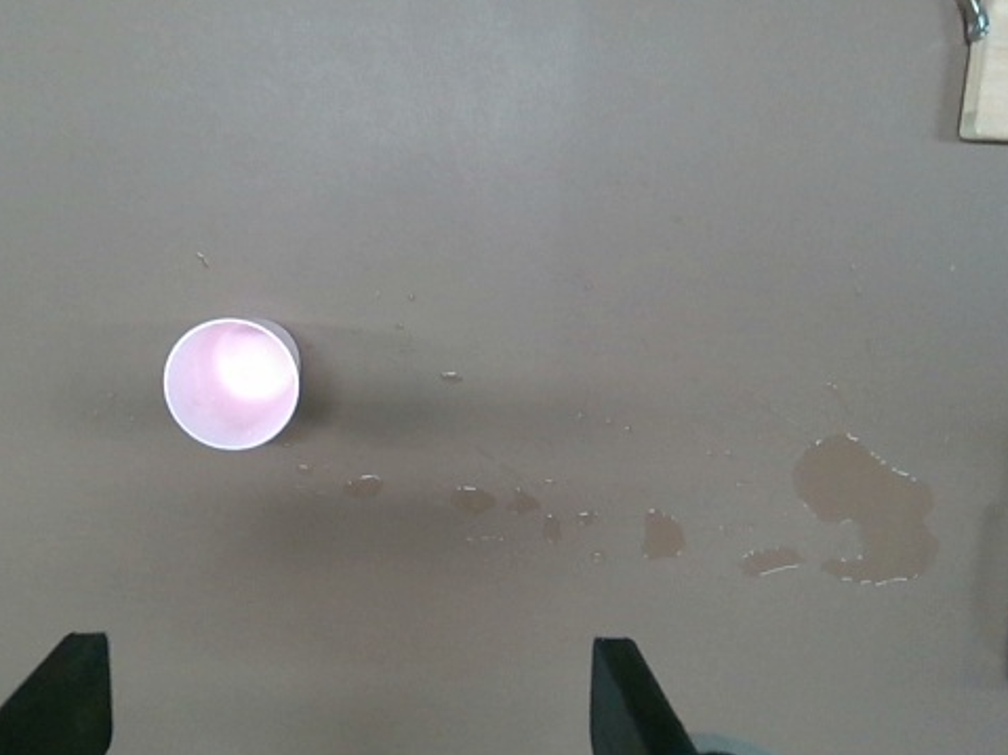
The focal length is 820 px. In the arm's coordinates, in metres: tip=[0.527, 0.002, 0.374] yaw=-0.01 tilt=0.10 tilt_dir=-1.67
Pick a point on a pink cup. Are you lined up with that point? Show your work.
Pink cup: pixel (234, 369)
Going straight down, the gripper lands at: (395, 335)
Gap right in the image ≈ -0.105 m
Gap up in the image ≈ -0.018 m
Image right, in the arm's axes = (cos(yaw), sin(yaw)) = (cos(-0.01), sin(-0.01)) = (1.000, -0.010)
Image up, in the arm's axes = (-sin(yaw), cos(yaw)) = (0.010, 1.000)
Move = gap right × image right + gap up × image up = -0.105 × (1.000, -0.010) + (-0.018) × (0.010, 1.000) = (-0.105, -0.017) m
New position = tip + move = (0.527, 0.002) + (-0.105, -0.017) = (0.422, -0.015) m
Distance to move = √((-0.105)² + (-0.017)²) = 0.106 m
Lined up (within 0.02 m)? 0.106 ≥ 0.02, so no
